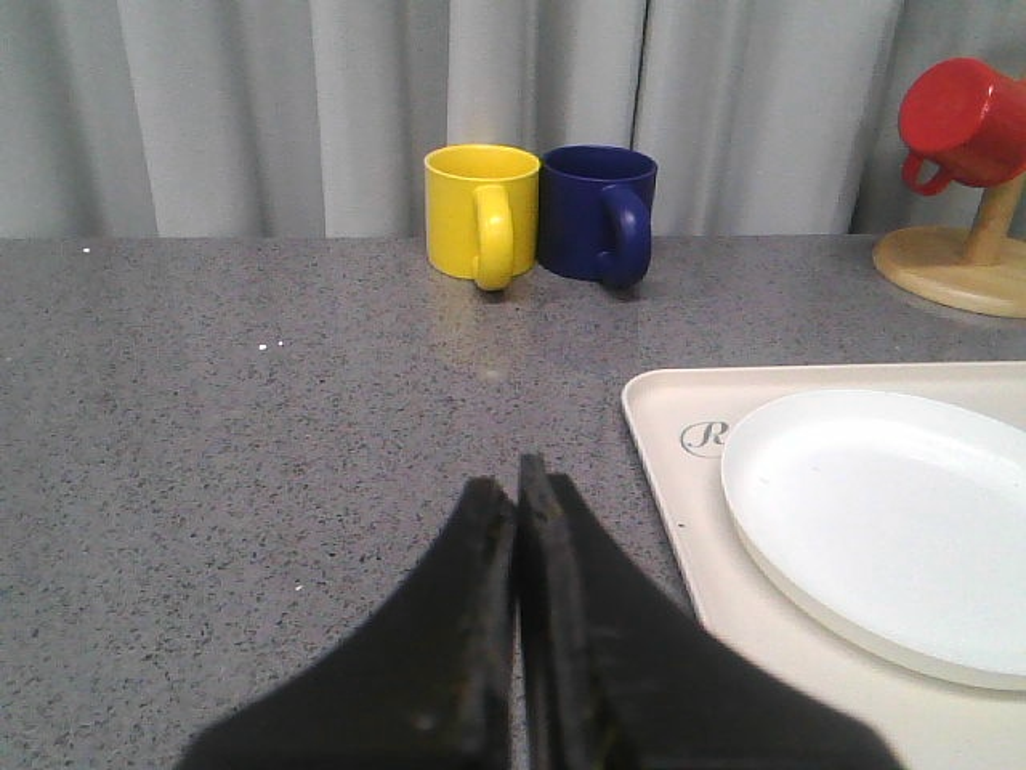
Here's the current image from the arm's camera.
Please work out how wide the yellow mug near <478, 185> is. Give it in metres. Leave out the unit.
0.08
